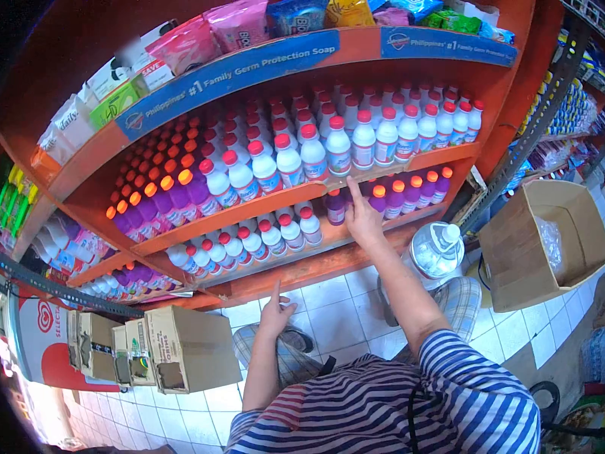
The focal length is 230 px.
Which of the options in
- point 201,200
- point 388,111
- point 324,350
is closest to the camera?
point 388,111

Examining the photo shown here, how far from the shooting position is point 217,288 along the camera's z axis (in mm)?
948

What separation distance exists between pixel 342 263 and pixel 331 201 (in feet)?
1.262

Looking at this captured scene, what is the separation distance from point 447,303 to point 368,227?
0.933 ft

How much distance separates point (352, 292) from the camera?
0.956 m

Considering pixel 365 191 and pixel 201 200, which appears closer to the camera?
pixel 201 200

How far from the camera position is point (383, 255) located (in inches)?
16.61

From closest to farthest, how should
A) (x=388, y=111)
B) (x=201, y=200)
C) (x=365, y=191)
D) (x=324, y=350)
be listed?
(x=388, y=111)
(x=201, y=200)
(x=365, y=191)
(x=324, y=350)

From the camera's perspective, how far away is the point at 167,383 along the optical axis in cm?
55.9

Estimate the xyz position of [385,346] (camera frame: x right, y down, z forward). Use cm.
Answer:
(32.8, 49.1, 80.9)

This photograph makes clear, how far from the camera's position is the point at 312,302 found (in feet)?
3.151

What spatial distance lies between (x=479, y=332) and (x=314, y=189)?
101.3 centimetres

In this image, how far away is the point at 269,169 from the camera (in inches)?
15.56

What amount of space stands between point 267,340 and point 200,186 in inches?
13.66

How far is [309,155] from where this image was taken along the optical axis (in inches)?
15.24

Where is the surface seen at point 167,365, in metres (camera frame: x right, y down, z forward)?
(-0.468, 0.455, 0.575)

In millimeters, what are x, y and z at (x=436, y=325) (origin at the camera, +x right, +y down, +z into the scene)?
(212, 159, 301)

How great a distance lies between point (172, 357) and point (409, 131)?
35.48 inches

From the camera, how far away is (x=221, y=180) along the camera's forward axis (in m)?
0.390

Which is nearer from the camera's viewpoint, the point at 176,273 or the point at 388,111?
the point at 388,111

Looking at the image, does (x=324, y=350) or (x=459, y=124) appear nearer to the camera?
(x=459, y=124)

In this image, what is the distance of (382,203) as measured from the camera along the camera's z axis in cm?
62.1

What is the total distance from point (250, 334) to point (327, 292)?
53.2 centimetres
